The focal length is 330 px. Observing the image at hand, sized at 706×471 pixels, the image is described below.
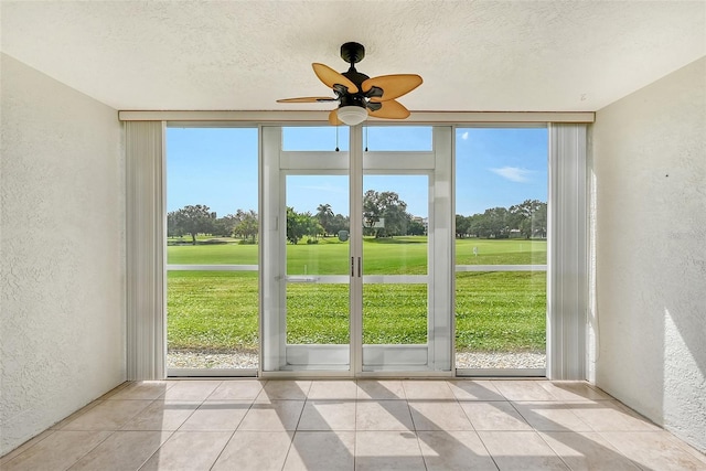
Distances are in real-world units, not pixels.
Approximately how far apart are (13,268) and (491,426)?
3473mm

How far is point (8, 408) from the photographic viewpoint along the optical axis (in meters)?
2.14

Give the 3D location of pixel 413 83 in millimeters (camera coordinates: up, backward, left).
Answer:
(790, -1719, -312)

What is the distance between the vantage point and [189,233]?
3.38m

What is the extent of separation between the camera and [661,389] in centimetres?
243

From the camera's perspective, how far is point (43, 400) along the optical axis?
2369mm

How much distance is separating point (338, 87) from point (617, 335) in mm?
3082

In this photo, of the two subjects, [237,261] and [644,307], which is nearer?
[644,307]

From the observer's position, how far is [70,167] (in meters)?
2.60

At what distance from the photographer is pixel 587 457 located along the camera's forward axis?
2.10m

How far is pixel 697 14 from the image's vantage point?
1705 millimetres

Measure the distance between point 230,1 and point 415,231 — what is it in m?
2.32

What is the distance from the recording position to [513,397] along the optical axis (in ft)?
9.39

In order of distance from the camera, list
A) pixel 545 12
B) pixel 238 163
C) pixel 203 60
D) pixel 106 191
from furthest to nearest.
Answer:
pixel 238 163, pixel 106 191, pixel 203 60, pixel 545 12

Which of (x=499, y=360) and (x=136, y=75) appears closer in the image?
(x=136, y=75)

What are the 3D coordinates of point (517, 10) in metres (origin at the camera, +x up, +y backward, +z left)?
(1.16, -1.70, -0.85)

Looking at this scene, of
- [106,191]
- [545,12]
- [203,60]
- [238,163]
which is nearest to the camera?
[545,12]

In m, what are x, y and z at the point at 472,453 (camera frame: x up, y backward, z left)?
(-1.41, -2.13, -0.77)

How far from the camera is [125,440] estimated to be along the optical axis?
7.49ft

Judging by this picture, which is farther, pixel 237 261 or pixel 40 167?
pixel 237 261

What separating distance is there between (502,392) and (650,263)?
158cm

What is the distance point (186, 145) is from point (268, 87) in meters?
1.35

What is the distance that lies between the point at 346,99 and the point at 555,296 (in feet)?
8.99
